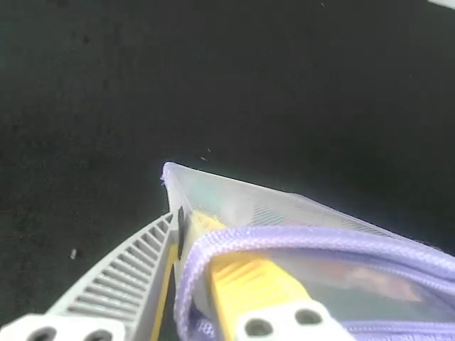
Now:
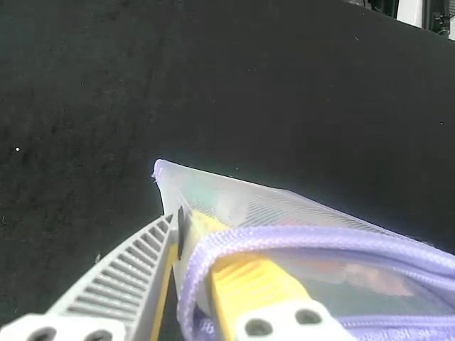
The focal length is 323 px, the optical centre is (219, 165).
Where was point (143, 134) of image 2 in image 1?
[111, 125]
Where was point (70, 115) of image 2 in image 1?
[33, 111]
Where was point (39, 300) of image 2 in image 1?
[18, 300]
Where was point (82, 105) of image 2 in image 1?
[44, 100]
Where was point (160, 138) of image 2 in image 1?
[128, 128]
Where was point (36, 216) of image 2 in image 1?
[7, 217]
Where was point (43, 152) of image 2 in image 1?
[8, 151]
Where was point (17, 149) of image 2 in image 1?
out of view
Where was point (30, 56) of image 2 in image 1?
out of view
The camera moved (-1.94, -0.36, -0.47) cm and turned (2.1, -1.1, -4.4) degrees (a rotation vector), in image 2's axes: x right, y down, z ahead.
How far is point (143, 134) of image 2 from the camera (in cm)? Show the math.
Same point in image 1: (111, 125)
Lens distortion: small
Corrected for the turn = (111, 125) rotated by (-2.1, 1.1, 4.4) degrees = (121, 129)
Disparity in x = 121 - 143 = -22 px
Pixels from centre = 121 - 219 = -98 px
Depth = (focal length × move right - pixels from centre × move ahead) / disparity = (323 × (-1.94) - (-98) × (-0.47)) / (-22) = (-626.62 - 46.06) / (-22) = -672.68 / (-22) = 30.6 cm
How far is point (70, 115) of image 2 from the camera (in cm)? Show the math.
Same point in image 1: (33, 111)
Lens distortion: small
Corrected for the turn = (33, 111) rotated by (-2.1, 1.1, 4.4) degrees = (46, 110)
Disparity in x = 46 - 70 = -24 px
Pixels from centre = 46 - 219 = -173 px
Depth = (focal length × move right - pixels from centre × move ahead) / disparity = (323 × (-1.94) - (-173) × (-0.47)) / (-24) = (-626.62 - 81.31) / (-24) = -707.93 / (-24) = 29.5 cm
